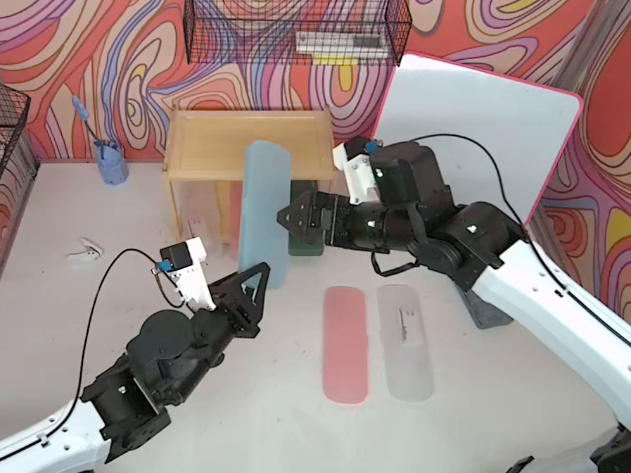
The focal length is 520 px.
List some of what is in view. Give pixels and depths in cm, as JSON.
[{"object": "clear pencil case top", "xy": [406, 354], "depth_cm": 92.4}, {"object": "small white clip", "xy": [87, 257], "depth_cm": 104.1}, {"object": "blue pen cup", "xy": [112, 158], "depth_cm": 113.0}]
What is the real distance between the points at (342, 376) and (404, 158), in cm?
49.3
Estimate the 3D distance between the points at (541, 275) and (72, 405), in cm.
48.3
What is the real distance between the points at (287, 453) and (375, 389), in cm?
18.6
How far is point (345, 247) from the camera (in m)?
0.645
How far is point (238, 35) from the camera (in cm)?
103.1
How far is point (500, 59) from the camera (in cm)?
106.5
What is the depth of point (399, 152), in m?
0.561
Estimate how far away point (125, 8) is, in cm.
97.9
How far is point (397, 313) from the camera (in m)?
0.956
